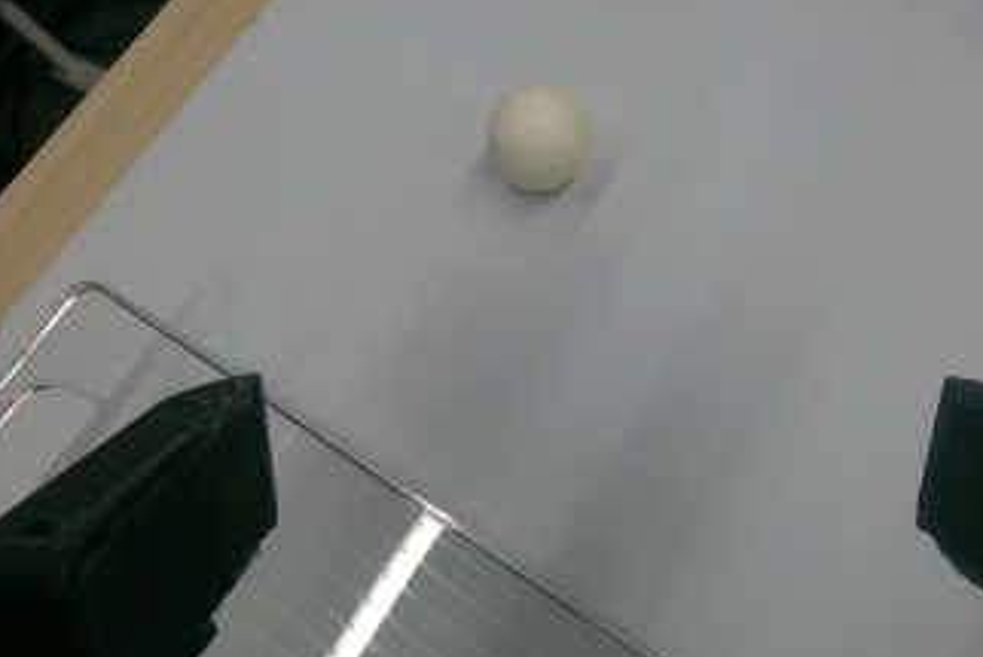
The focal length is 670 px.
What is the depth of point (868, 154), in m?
0.256
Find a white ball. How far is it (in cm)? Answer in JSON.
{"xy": [538, 129], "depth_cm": 24.7}
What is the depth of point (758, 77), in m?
0.277
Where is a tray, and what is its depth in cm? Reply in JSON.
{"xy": [386, 624], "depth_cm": 23.0}
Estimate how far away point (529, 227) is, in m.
0.274
